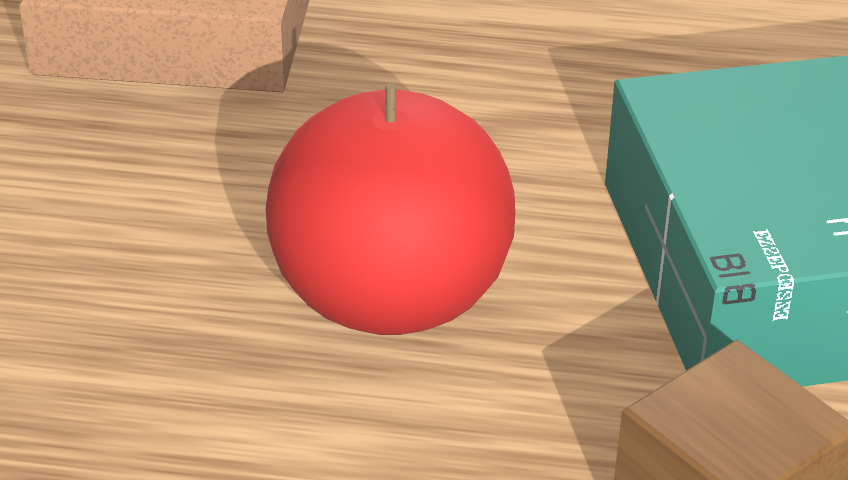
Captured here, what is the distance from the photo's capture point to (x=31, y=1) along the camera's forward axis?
21.89 inches

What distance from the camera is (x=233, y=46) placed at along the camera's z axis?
1.830 ft

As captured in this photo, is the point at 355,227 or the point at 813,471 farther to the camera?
the point at 355,227

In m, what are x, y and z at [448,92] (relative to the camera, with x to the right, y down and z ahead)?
(0.007, -0.045, 0.569)

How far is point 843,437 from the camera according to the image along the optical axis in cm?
40.8

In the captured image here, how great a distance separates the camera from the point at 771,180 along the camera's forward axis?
0.48m

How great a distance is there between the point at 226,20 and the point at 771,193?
0.17 metres

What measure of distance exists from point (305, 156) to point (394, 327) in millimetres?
48

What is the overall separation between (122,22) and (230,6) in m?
0.03

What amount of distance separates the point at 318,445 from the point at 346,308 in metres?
0.03

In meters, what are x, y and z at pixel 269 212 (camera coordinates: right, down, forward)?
(-0.039, -0.007, 0.468)

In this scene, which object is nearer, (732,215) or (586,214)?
(732,215)

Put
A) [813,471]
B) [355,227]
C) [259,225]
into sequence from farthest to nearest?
[259,225] → [355,227] → [813,471]

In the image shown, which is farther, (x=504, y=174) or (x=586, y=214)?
(x=586, y=214)

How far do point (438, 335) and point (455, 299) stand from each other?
0.03m

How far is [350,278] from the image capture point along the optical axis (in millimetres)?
452

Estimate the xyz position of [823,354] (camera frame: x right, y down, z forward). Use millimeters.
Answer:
(100, 29, 465)

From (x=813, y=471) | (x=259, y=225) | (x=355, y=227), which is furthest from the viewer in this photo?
(x=259, y=225)

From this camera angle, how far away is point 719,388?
418mm

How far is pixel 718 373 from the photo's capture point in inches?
16.61

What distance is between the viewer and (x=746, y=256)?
453 millimetres

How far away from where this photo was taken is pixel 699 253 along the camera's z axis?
1.489 feet

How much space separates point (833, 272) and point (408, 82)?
0.17 meters
